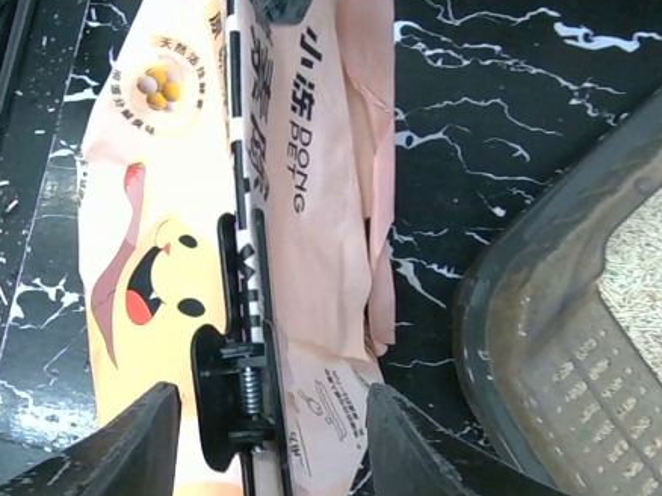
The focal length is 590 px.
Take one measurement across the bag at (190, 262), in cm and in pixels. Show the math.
True size: about 13.9 cm
Edges: (80, 262), (389, 262)
Size in the image = 389 - 80 = 309 px
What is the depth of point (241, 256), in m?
0.166
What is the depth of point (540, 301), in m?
0.243
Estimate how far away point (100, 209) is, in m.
0.259
